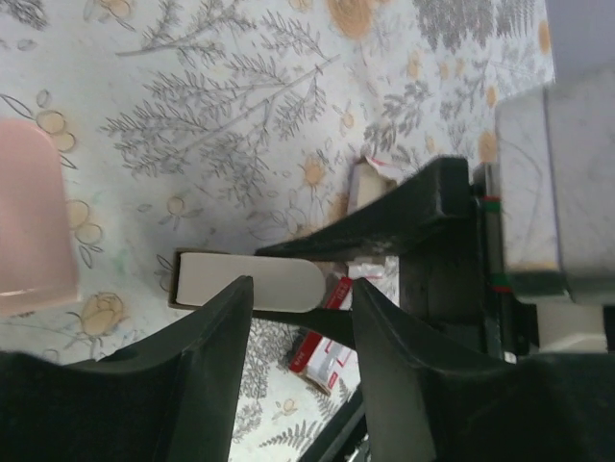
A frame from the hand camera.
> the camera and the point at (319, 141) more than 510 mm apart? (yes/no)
No.
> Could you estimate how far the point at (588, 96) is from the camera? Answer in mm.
Somewhere near 61 mm.
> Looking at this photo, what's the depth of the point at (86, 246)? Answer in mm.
Somewhere near 156 mm.
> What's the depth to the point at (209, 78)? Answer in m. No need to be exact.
Approximately 0.19 m.
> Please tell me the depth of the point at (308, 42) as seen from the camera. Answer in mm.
Maybe 227 mm.
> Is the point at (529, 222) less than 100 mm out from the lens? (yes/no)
Yes.
